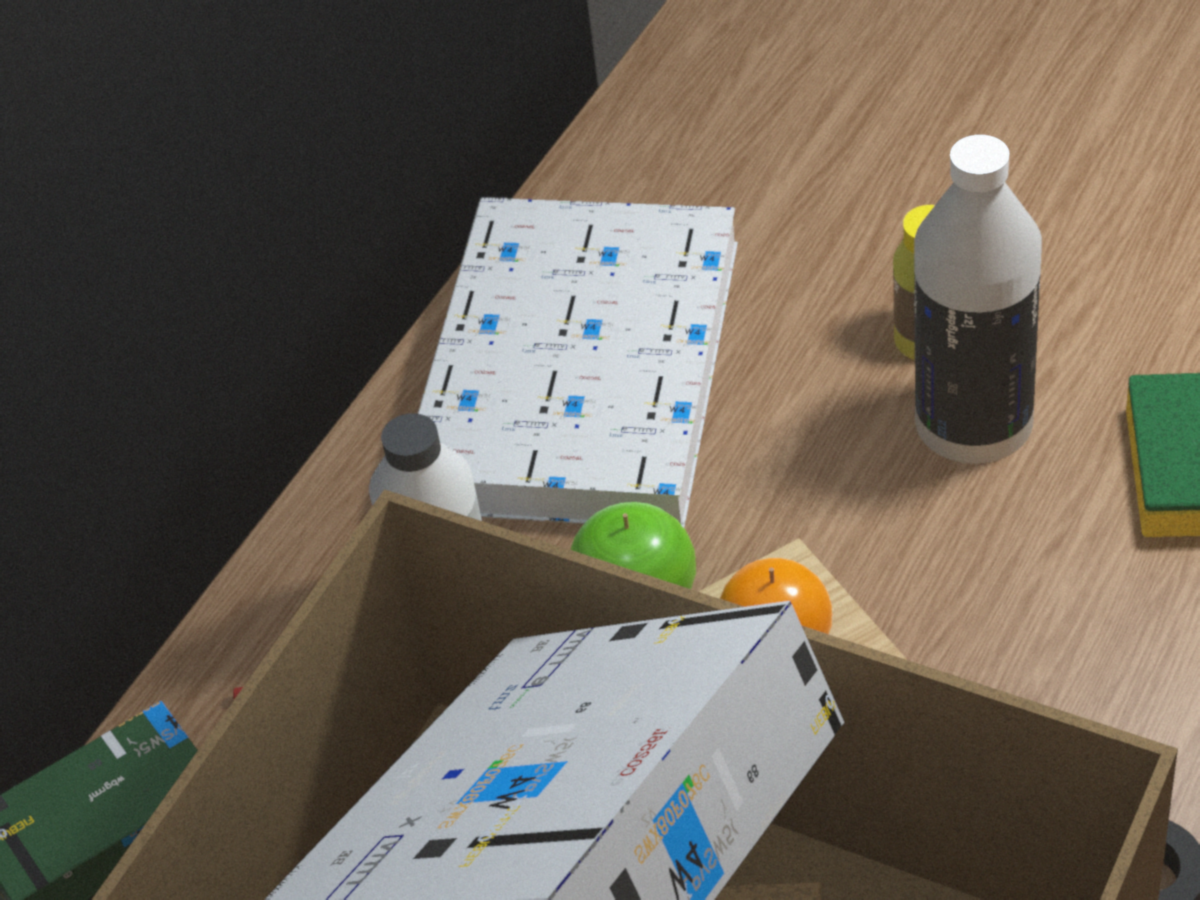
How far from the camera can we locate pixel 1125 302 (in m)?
1.482

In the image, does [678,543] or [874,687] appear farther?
[678,543]

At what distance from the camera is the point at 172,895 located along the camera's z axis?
3.657 ft

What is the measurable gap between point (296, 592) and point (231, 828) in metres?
0.262

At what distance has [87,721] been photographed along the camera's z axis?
5.903 ft

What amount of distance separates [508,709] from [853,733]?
0.171 m

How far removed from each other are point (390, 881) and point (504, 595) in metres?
0.247

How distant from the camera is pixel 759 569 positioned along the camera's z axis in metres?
1.298

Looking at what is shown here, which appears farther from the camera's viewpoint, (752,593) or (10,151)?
(10,151)

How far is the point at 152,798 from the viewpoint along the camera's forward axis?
1.215m

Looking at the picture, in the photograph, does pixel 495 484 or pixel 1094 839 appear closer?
pixel 1094 839

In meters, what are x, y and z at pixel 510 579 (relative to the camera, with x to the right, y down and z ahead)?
(-0.044, 0.063, 1.201)

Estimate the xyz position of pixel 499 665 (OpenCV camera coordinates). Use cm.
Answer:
(-4.7, 10.1, 115.5)

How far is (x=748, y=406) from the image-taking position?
1.455 m

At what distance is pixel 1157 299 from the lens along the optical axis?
1.481 meters

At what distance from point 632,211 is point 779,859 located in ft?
1.540

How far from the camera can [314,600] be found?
45.79 inches
